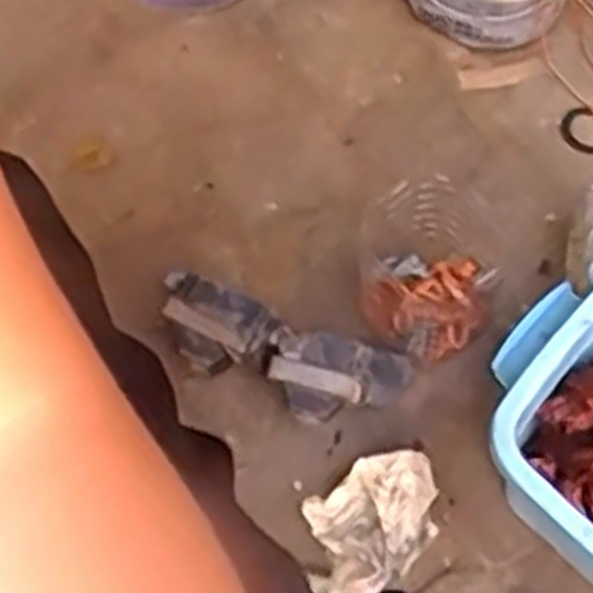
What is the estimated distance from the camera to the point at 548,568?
0.74 m

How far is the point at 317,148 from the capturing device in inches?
35.36

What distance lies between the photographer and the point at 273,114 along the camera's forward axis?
918mm

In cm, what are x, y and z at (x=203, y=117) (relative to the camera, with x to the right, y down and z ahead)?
(-8.6, -16.5, 92.6)

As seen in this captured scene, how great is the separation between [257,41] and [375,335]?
1.129 feet

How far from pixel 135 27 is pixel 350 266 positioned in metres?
0.34

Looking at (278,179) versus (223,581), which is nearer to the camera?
(223,581)

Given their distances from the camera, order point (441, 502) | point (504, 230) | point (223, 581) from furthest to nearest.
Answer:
point (504, 230)
point (441, 502)
point (223, 581)

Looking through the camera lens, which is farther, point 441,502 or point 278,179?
point 278,179

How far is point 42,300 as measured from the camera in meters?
0.27

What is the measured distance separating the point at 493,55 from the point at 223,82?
0.843 ft

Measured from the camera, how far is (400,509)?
29.84 inches

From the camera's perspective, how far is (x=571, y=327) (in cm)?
65.9

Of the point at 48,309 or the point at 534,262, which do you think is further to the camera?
the point at 534,262

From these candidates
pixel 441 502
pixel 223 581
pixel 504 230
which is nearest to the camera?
pixel 223 581

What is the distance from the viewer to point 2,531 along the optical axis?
0.24 meters

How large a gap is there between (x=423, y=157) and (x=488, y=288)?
0.17 meters

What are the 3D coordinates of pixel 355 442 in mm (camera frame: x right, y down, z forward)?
(46, 111, 789)

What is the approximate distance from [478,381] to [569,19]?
0.38 metres

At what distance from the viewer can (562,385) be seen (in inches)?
26.77

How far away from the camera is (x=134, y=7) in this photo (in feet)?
3.25

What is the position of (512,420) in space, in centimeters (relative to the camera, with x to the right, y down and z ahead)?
(13.6, 7.7, 63.8)

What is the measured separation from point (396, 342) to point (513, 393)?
141 millimetres
